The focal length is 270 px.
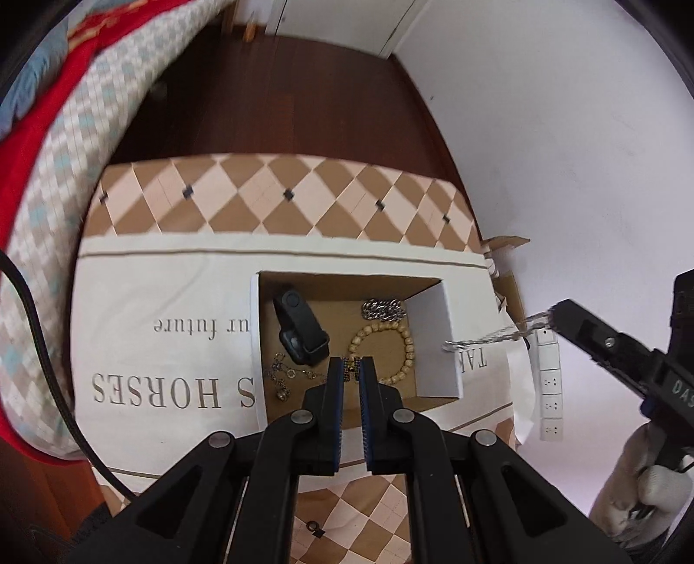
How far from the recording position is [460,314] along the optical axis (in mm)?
344

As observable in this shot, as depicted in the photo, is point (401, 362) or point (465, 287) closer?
point (401, 362)

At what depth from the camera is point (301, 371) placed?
24.7cm

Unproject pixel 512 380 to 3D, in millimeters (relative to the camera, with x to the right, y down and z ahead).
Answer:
(504, 264, 678)

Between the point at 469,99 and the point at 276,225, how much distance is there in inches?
49.29

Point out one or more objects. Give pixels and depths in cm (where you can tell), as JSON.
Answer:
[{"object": "open cardboard box", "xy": [434, 342], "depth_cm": 26.2}, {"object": "thin charm chain", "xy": [286, 375]}, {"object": "wooden bead bracelet", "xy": [384, 351]}, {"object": "silver chain", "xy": [490, 336]}, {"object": "black smartwatch", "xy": [302, 329], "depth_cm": 20.8}]

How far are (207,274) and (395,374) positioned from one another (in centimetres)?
22.4

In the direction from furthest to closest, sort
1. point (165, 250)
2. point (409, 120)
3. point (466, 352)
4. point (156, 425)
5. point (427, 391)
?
point (409, 120) > point (466, 352) > point (427, 391) > point (165, 250) > point (156, 425)

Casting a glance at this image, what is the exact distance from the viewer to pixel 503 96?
740 mm

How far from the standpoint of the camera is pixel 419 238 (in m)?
0.351

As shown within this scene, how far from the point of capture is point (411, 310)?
300 millimetres

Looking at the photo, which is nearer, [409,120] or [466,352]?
[466,352]

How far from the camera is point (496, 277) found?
0.828 meters

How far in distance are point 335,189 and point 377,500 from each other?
379mm

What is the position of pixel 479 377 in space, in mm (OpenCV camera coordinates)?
(184, 117, 331)

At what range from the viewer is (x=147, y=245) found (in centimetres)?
21.6

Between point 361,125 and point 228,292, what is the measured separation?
3.730ft

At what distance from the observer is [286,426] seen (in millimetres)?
71
